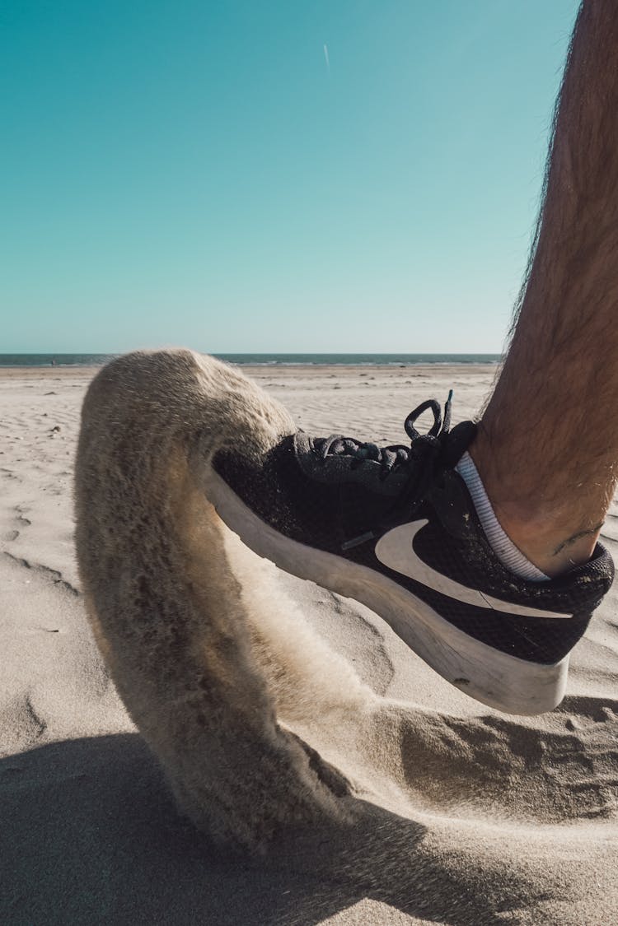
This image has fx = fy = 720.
Query: I wonder which is bigger, the white rubber sole near (404, 615) or the nike swoosh logo near (440, 583).
Result: the white rubber sole
Query: How far away does the white rubber sole near (404, 615) sit from the point where this was shot? No need to be exact.
Result: 20 inches
Query: Camera distance of the nike swoosh logo near (440, 583)? No need to be exact.
Result: 19 inches
Query: How far is the white sock near (493, 525) from where the picture was taken? No need to be exact.
Result: 18 inches
